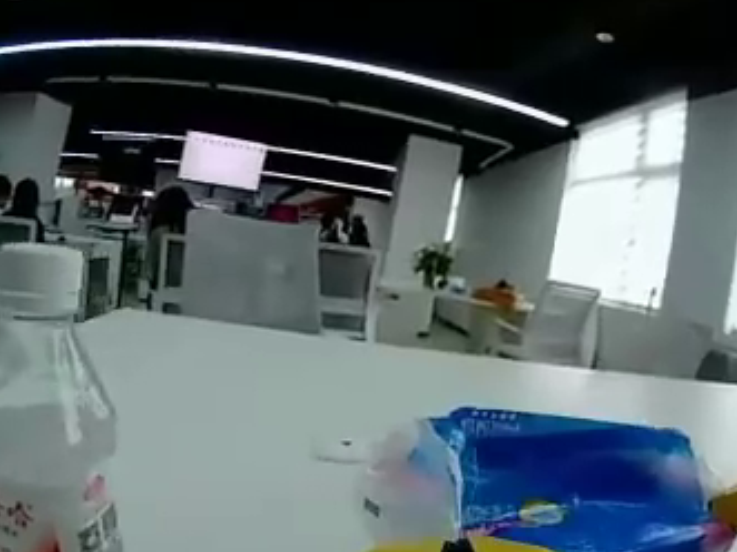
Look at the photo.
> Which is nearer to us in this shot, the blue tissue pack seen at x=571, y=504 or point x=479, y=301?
the blue tissue pack seen at x=571, y=504
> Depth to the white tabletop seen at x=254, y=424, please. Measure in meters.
about 0.47 m
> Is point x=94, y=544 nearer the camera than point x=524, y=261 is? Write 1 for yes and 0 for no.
1
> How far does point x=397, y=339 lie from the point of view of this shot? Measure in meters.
about 3.17 m
